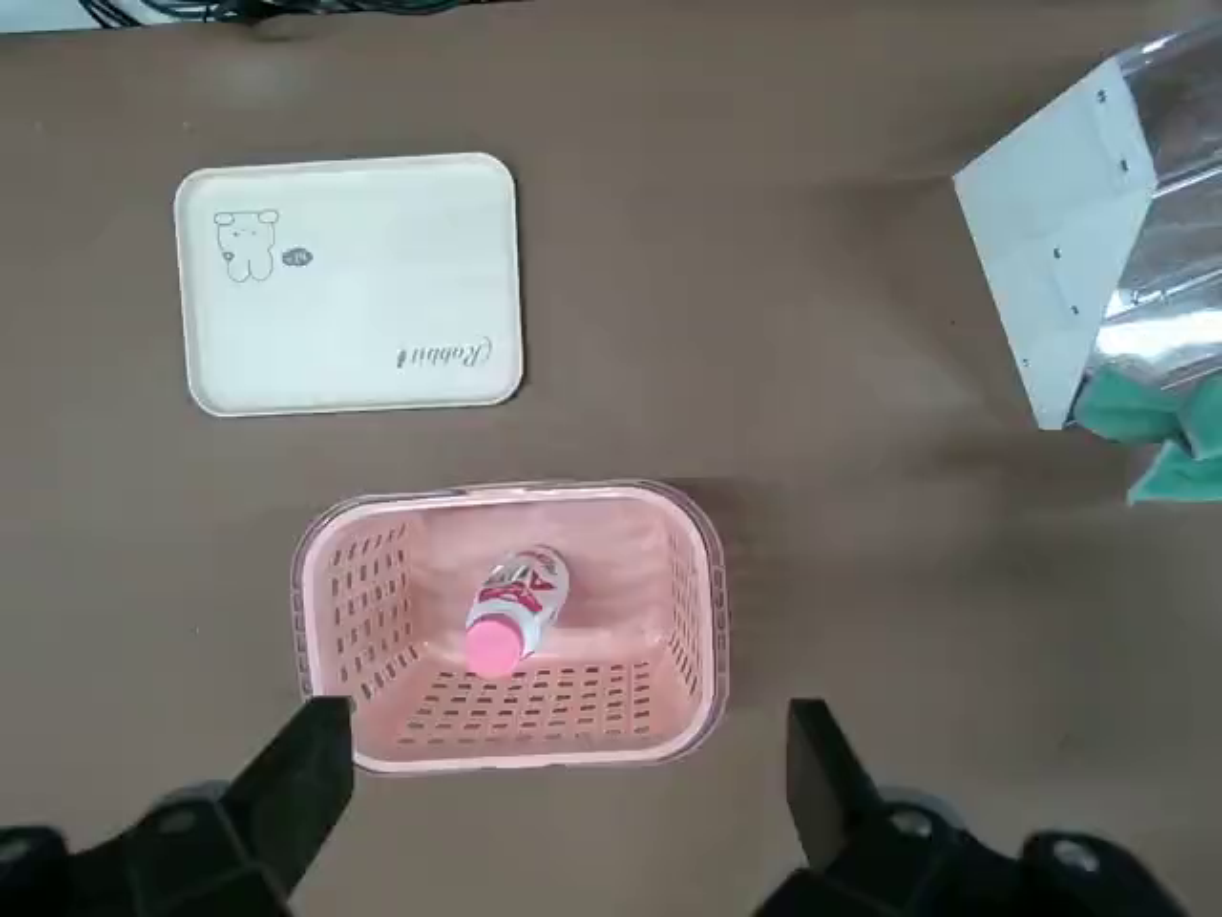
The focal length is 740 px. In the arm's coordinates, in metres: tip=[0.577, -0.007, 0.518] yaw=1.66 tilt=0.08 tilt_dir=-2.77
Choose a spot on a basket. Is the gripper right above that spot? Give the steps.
Basket: pixel (705, 612)
Spot straight below the gripper: (628, 499)
Offset right in the picture: about 0.056 m
Offset up in the picture: about -0.061 m
Picture right, in the arm's axes = (cos(yaw), sin(yaw)) = (cos(1.66), sin(1.66)) = (-0.089, 0.996)
Picture up, in the arm's axes = (-sin(yaw), cos(yaw)) = (-0.996, -0.089)
Move = offset right * picture right + offset up * picture up = 0.056 * (-0.089, 0.996) + (-0.061) * (-0.996, -0.089) = (0.056, 0.061) m
New position = tip + move = (0.577, -0.007) + (0.056, 0.061) = (0.633, 0.054) m
Length of the move = sqrt(0.056^2 + 0.061^2) = 0.083 m
Lined up (within 0.02 m)? 0.083 >= 0.02, so no
